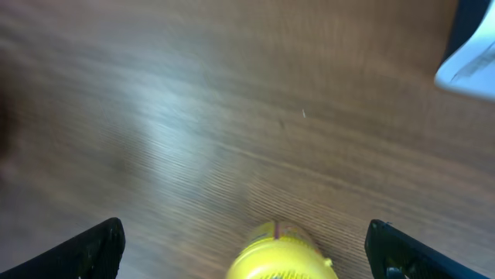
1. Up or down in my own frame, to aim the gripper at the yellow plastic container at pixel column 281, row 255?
Down.
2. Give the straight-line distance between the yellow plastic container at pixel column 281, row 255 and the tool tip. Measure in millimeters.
Around 28 mm.
